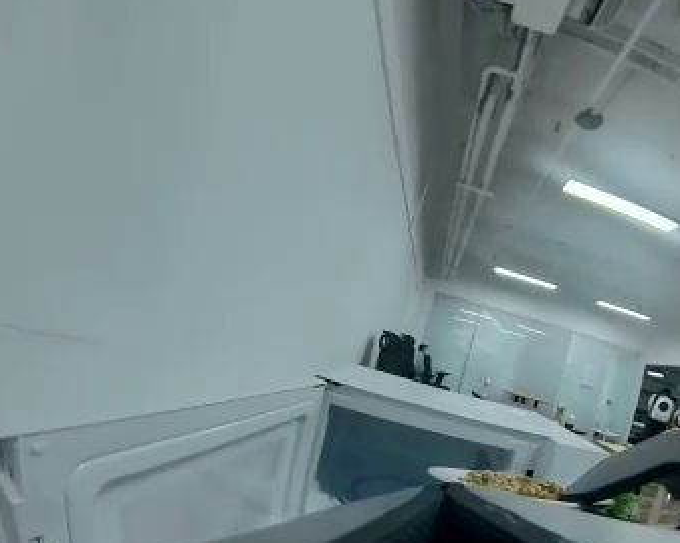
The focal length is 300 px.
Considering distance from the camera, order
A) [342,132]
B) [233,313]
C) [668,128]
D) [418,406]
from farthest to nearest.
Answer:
[668,128]
[342,132]
[233,313]
[418,406]

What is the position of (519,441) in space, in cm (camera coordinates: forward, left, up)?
(32.2, -23.8, -23.1)

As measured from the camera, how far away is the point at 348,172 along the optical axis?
49.13 inches

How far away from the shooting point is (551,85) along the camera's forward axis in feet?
7.198

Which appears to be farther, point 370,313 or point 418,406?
point 370,313

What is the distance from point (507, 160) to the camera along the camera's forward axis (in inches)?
132.38

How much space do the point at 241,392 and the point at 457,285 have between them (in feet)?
16.473

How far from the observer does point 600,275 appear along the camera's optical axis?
4227 millimetres

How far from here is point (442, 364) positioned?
459.4cm

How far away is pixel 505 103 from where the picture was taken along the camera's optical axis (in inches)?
70.14

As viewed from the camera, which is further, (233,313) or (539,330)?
(539,330)

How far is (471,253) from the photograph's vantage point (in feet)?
17.871

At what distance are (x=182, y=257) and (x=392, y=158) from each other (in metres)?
1.438

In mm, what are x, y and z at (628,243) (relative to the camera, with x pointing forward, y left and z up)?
(3230, -4099, 660)

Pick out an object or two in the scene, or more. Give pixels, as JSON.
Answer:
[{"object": "plate", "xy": [503, 481]}, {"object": "door", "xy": [158, 477]}]

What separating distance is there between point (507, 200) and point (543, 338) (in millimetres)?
2372

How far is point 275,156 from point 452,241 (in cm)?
370.0

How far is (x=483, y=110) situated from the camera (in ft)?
6.285
